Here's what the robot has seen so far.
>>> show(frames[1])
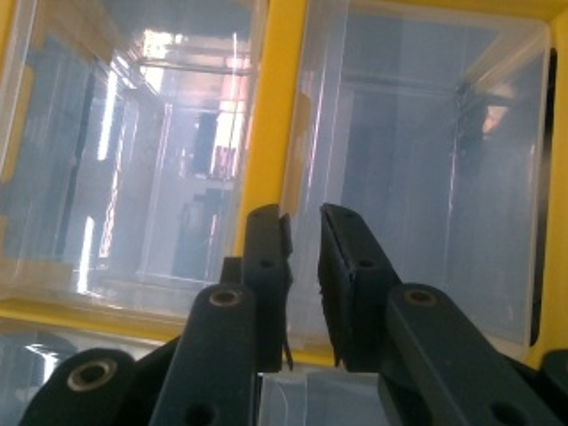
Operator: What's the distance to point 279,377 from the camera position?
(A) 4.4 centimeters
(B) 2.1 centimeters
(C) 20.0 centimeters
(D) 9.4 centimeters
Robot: D
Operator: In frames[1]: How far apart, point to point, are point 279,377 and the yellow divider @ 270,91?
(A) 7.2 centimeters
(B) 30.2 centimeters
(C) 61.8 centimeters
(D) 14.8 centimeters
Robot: A
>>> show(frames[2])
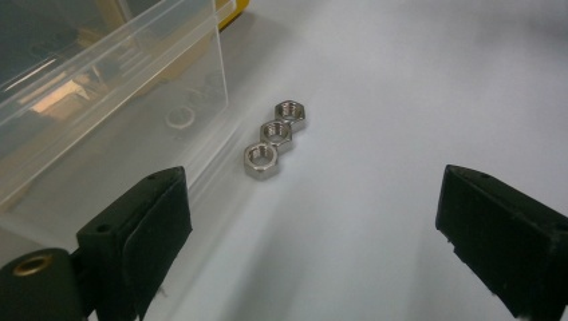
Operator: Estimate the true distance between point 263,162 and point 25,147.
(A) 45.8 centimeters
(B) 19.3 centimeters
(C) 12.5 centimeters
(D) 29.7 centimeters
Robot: C
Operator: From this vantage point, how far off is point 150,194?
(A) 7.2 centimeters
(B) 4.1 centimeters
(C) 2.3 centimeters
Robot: A
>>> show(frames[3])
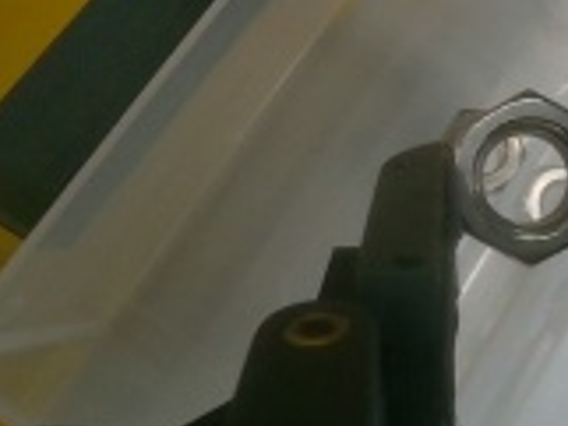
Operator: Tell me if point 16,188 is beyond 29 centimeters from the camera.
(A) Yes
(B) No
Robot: B
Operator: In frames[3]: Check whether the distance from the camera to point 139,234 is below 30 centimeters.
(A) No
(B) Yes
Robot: B
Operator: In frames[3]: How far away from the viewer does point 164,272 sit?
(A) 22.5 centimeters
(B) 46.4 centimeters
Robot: A
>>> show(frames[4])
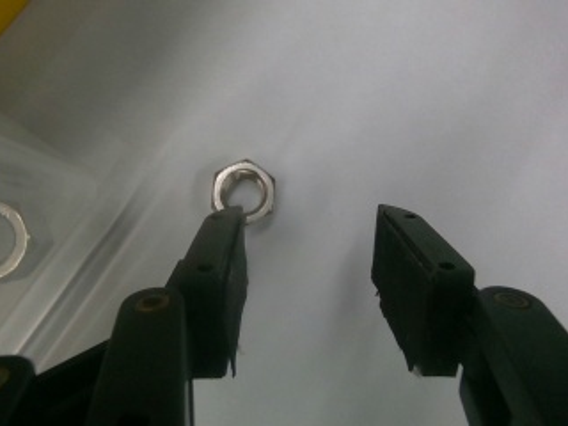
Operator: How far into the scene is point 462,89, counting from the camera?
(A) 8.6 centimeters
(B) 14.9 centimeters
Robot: B
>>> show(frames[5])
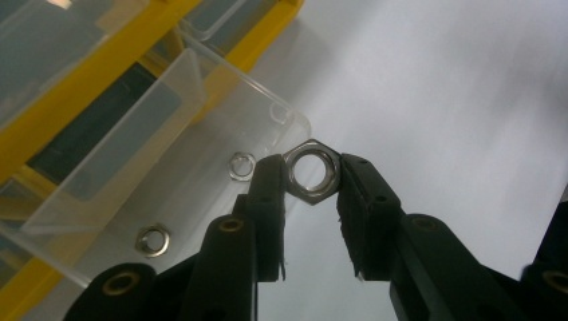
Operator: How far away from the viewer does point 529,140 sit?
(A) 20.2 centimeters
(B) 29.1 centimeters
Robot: B
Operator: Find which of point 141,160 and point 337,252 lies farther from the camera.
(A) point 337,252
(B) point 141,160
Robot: A
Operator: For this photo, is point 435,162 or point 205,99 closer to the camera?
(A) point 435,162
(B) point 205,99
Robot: B
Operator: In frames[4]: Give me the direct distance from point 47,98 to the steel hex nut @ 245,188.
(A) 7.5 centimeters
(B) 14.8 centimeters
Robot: A
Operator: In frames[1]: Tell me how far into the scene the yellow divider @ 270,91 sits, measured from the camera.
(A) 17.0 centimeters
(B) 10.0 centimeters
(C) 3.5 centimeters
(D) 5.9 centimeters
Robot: B
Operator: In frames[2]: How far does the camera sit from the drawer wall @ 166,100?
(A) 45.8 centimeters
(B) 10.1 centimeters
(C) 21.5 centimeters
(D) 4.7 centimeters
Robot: C
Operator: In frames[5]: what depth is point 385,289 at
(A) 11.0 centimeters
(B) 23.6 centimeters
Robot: B
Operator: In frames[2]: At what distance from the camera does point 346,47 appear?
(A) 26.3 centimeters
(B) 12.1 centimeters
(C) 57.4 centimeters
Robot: A
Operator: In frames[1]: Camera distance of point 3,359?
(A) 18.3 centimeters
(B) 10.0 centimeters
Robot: B
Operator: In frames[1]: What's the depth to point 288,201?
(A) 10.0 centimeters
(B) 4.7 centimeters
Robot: A
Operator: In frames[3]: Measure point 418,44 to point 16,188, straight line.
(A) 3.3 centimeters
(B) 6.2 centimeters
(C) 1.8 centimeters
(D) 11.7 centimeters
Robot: D
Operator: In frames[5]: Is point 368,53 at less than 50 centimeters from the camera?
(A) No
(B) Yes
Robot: B
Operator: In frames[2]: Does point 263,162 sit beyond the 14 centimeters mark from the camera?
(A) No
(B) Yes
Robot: B
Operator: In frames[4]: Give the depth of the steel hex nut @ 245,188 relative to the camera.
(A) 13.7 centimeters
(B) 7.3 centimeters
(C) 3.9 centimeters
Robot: A
